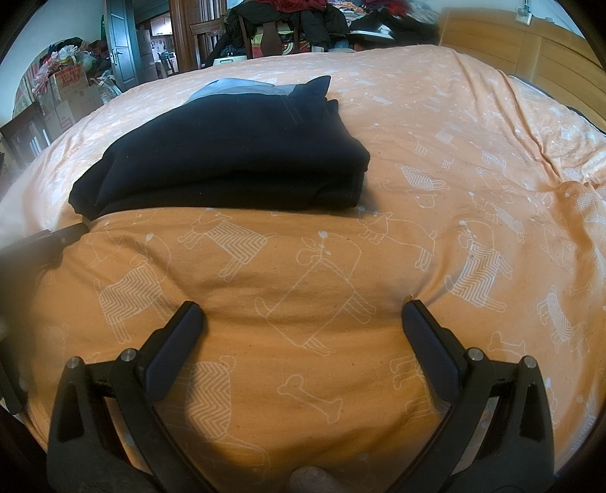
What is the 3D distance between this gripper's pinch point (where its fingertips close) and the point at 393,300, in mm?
52

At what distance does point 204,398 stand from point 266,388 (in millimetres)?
30

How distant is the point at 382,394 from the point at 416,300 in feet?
0.165

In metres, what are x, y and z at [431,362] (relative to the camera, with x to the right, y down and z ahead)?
(0.056, 0.048, 0.079)

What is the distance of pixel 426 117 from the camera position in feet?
0.929

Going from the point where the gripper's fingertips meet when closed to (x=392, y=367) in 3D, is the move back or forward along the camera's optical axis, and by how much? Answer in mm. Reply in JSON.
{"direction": "back", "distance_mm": 35}

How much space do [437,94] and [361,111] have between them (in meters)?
0.251

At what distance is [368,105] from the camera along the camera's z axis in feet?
1.019

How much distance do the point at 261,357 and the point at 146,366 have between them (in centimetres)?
5.3

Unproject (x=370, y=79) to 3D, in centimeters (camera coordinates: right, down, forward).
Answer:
(16.8, -39.3, 42.2)

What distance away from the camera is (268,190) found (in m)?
0.151

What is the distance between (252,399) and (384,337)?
7.0cm

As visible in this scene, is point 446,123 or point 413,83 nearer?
point 446,123

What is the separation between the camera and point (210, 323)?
10.9 centimetres

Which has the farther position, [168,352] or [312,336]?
[312,336]

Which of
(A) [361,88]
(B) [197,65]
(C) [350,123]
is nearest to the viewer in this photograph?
(C) [350,123]

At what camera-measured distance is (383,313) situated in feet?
0.367

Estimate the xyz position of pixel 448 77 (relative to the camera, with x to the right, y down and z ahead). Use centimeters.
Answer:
(40.2, -45.8, 39.6)

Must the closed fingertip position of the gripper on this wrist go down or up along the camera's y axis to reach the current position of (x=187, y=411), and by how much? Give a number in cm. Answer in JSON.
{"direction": "down", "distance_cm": 3.9}

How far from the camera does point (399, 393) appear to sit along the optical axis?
3.39 inches

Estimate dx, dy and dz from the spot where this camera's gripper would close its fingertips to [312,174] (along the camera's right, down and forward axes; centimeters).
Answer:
(0.9, -8.7, 2.6)

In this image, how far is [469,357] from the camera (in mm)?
65

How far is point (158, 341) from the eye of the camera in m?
0.077

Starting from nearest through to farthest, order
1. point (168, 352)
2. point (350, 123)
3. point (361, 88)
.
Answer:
point (168, 352), point (350, 123), point (361, 88)

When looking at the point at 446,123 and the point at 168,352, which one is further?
the point at 446,123

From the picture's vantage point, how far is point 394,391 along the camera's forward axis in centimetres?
8.7

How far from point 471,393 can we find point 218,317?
0.381ft
